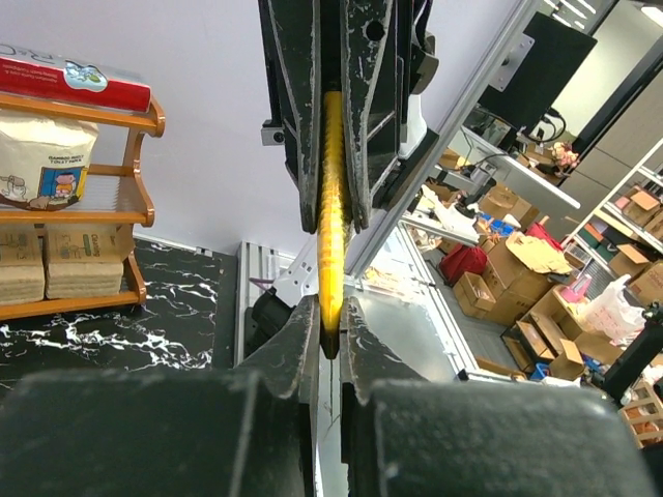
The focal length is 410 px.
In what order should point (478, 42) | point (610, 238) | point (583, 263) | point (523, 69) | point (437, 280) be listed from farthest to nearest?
point (610, 238) → point (583, 263) → point (437, 280) → point (523, 69) → point (478, 42)

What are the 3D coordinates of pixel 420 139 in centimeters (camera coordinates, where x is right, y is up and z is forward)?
(11.2, 14.6, 52.1)

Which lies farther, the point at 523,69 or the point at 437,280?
the point at 437,280

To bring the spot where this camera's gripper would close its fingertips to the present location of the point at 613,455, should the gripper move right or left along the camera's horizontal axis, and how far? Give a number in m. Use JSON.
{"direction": "right", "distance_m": 0.023}

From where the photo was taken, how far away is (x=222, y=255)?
2.969ft

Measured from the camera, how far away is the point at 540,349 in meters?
2.56

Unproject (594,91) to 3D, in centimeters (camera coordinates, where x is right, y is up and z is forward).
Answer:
(282.7, 174.1, 432.4)

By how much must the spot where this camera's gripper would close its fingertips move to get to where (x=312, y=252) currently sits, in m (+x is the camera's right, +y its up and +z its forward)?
(-0.028, 0.020, 0.446)

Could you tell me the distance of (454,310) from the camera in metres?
2.80

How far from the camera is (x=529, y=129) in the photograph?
90.5 centimetres

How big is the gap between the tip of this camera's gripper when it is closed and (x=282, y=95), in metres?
0.11

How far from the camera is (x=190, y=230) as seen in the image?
89.4cm

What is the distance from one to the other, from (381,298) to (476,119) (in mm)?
512

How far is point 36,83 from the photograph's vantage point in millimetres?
484

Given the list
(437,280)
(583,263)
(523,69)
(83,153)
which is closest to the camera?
(83,153)

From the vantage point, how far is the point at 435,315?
1.07 metres

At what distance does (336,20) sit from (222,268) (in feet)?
2.39

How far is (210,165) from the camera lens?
2.689 feet

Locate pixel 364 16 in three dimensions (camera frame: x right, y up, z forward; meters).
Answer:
(0.013, 0.097, 0.165)

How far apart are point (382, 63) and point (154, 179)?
2.419 feet

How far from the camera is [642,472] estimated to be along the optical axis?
2.9 centimetres

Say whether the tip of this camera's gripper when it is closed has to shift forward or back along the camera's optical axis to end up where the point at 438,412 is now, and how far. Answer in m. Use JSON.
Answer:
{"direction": "back", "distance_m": 0.111}

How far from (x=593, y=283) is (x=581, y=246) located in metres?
0.85

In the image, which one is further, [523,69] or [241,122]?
[523,69]

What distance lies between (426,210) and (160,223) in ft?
3.43

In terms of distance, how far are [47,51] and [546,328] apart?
9.345ft

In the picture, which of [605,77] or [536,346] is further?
[605,77]
